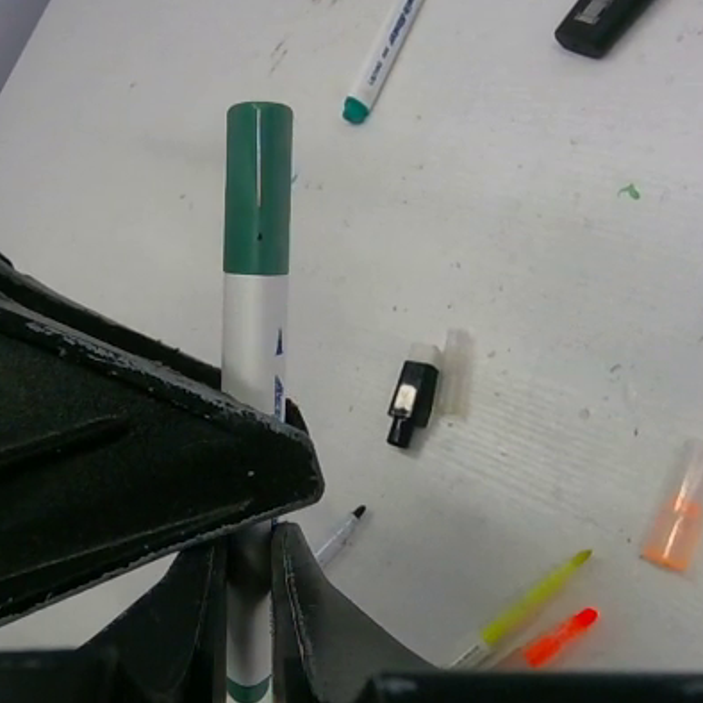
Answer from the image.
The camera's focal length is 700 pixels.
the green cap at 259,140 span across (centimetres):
1
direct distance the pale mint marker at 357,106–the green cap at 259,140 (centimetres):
24
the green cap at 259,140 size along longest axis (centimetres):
3
